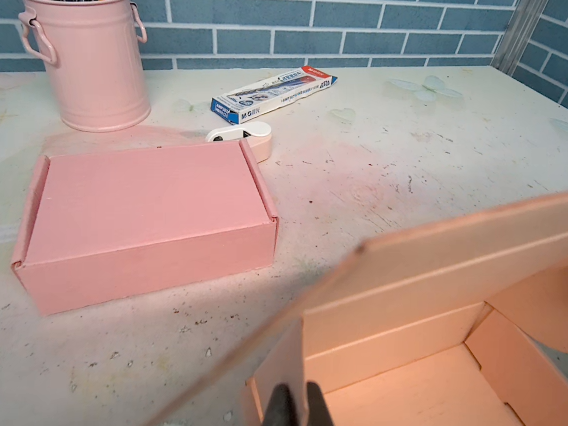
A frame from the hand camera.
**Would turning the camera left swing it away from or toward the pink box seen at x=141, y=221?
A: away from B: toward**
B

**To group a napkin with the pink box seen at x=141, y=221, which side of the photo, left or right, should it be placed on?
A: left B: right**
A

